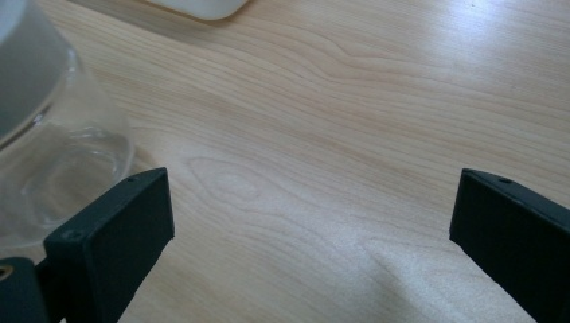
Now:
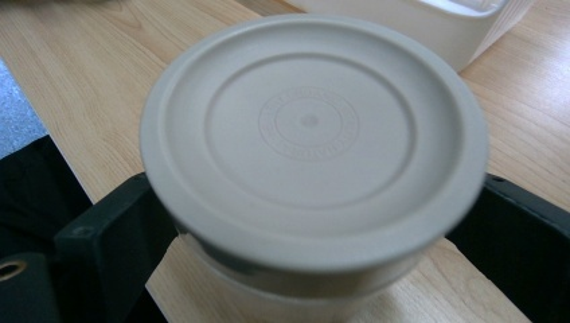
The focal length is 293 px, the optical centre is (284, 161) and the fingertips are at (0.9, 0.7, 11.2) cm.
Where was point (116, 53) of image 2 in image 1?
out of view
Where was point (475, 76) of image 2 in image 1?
[256, 15]
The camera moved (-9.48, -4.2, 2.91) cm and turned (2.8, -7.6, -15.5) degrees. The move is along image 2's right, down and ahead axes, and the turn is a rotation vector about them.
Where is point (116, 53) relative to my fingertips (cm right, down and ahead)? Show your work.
Same point in image 1: out of view, so can't triangulate
Depth ≈ 22.8 cm
Right of the camera ≈ -13.2 cm
Down from the camera ≈ -8.5 cm
Offset = (right, down, depth) − fingertips = (-13.2, -8.5, 22.8) − (0.9, 0.7, 11.2) = (-14.1, -9.2, 11.6) cm
Between the fingers? no
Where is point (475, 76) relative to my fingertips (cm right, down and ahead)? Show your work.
Same point in image 1: (256, 15)
Lens distortion: small
Without the rotation = (256, 15) rotated by (-2.8, 7.6, 15.5) degrees = (332, 35)
Shift in x = 332 − 475 = -143 px
Pixels from centre = 332 − 284 = 48 px
Depth = (focal length × move right − pixels from centre × move ahead) / shift = (293 × (-9.48) − 48 × 2.91) / (-143) = (-2777.64 − 139.68) / (-143) = -2917.32 / (-143) = 20.4 cm
Right of the camera = (x − centre x) × depth / focal length = (475 − 284) × 20.4 / 293 = 13.3 cm
Down from the camera = (y − centre y) × depth / focal length = (76 − 161) × 20.4 / 293 = -5.9 cm
Offset = (right, down, depth) − fingertips = (13.3, -5.9, 20.4) − (0.9, 0.7, 11.2) = (12.4, -6.6, 9.2) cm
Between the fingers? no
